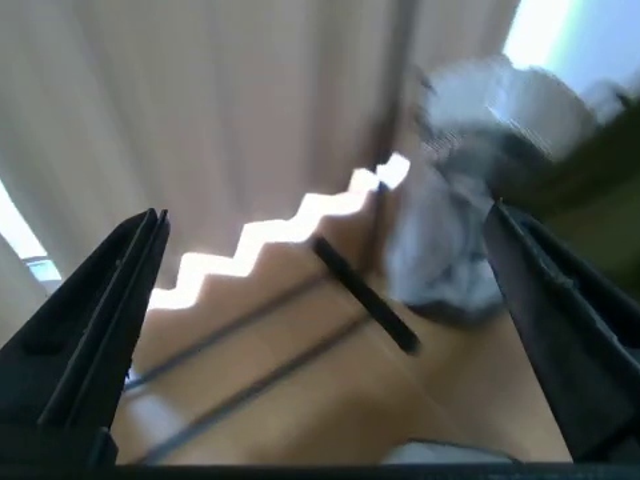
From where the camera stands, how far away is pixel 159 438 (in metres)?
0.84

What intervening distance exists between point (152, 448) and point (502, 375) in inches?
29.21

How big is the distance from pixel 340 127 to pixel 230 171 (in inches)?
11.96

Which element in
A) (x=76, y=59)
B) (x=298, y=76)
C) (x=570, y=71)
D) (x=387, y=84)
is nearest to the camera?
(x=76, y=59)

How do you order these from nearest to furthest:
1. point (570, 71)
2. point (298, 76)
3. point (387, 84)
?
point (298, 76) → point (387, 84) → point (570, 71)

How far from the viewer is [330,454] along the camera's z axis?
2.745 feet

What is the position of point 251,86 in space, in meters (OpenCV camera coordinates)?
(-0.137, -0.301, 0.827)

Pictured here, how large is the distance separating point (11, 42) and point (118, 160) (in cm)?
22.3

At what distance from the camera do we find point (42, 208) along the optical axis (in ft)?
2.29

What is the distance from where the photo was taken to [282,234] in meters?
1.16

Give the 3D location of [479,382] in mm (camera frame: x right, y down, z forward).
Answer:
(338, 303, 951)

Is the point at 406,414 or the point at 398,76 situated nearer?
the point at 406,414

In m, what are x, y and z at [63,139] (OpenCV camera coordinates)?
(-0.416, -0.163, 0.664)

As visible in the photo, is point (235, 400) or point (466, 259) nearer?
point (466, 259)

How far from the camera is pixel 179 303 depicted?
1022 millimetres

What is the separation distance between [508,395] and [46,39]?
1042 millimetres

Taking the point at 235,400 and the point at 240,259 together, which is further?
the point at 240,259

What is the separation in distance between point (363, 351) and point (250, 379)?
0.26 m

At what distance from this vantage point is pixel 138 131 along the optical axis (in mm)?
737

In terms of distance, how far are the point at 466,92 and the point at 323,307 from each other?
0.58 m

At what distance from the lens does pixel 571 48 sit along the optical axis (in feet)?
3.92

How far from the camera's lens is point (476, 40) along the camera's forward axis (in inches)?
45.83

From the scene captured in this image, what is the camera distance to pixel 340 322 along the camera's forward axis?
1018 mm
